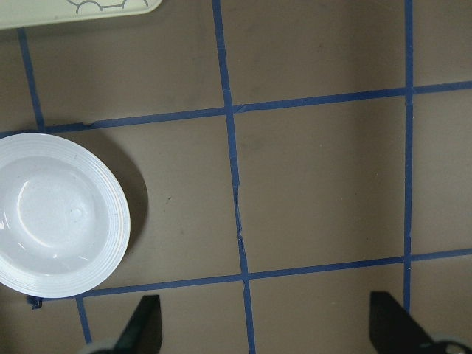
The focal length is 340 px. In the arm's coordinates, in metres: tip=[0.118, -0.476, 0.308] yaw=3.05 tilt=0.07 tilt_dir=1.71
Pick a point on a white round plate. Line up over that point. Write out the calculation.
White round plate: pixel (52, 214)
Spot straight below the gripper: (243, 184)
Error right in the image ≈ -0.259 m
Error up in the image ≈ -0.036 m
Image right, in the arm's axes = (cos(yaw), sin(yaw)) = (cos(3.05), sin(3.05)) = (-0.996, 0.091)
Image up, in the arm's axes = (-sin(yaw), cos(yaw)) = (-0.091, -0.996)
Move = error right * image right + error up * image up = -0.259 * (-0.996, 0.091) + (-0.036) * (-0.091, -0.996) = (0.261, 0.012) m
Goal = tip + move = (0.118, -0.476) + (0.261, 0.012) = (0.379, -0.464) m
Distance to move = sqrt(0.261^2 + 0.012^2) = 0.261 m
Already lined up (within 0.02 m)? 0.261 >= 0.02, so no
